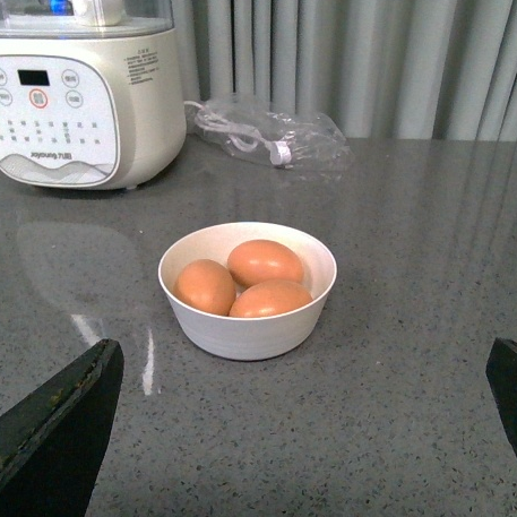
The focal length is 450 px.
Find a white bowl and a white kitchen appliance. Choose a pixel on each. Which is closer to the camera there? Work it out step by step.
White bowl: at (234, 338), depth: about 26.6 cm
White kitchen appliance: at (76, 80), depth: about 42.0 cm
Depths: 26.6 < 42.0
Closer: white bowl
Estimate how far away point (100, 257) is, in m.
0.395
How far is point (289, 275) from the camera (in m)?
0.315
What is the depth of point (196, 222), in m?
0.454
